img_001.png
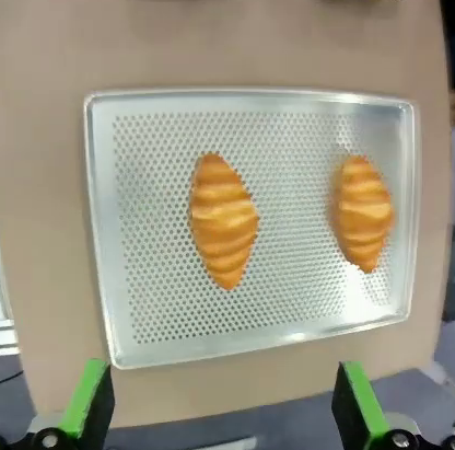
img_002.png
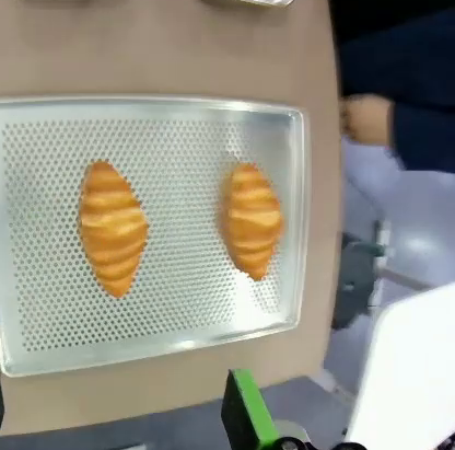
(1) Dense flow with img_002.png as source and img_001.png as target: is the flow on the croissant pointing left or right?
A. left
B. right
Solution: B
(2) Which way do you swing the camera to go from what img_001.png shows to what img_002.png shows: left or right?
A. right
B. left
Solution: A
